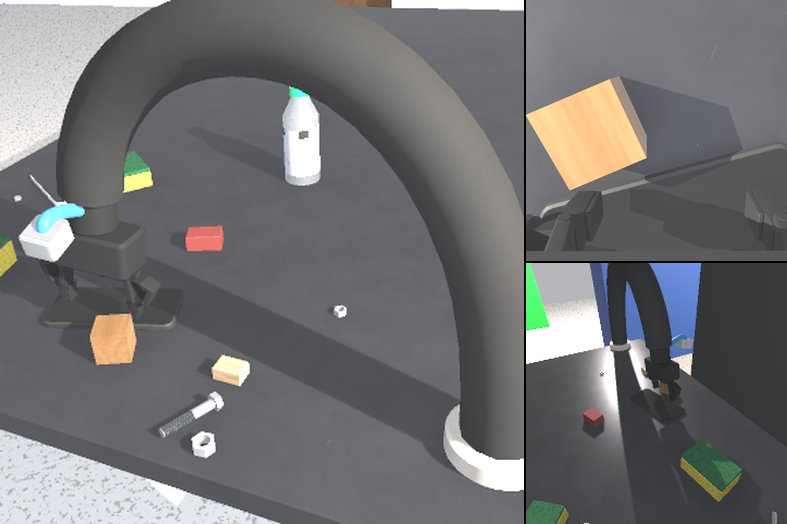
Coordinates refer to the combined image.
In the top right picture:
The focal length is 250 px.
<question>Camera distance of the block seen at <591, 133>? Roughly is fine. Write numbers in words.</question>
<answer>one hundred eight millimetres</answer>
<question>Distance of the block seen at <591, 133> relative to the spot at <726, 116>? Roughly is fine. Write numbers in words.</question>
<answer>seventy-nine millimetres</answer>
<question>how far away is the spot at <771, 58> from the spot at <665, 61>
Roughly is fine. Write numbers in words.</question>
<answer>sixty millimetres</answer>
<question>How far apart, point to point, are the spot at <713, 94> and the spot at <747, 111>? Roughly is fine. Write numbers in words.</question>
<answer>twenty-three millimetres</answer>
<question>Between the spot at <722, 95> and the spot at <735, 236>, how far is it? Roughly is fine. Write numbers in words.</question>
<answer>eighty-nine millimetres</answer>
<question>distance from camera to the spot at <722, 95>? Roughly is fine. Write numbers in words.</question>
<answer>one hundred forty-three millimetres</answer>
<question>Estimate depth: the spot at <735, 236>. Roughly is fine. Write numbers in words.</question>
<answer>one hundred fifty-six millimetres</answer>
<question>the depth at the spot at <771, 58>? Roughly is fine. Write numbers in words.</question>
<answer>one hundred thirty-eight millimetres</answer>
